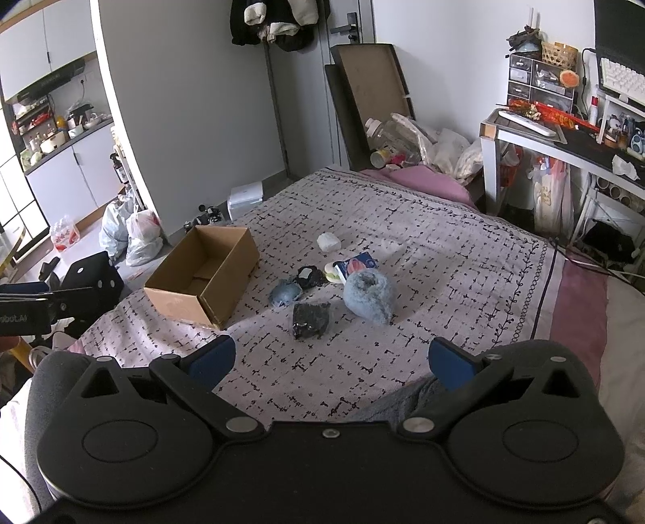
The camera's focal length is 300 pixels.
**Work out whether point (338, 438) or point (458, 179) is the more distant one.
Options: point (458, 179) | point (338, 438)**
point (458, 179)

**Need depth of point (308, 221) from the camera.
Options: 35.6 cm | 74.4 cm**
74.4 cm

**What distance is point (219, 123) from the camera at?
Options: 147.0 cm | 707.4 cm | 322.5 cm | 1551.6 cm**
147.0 cm

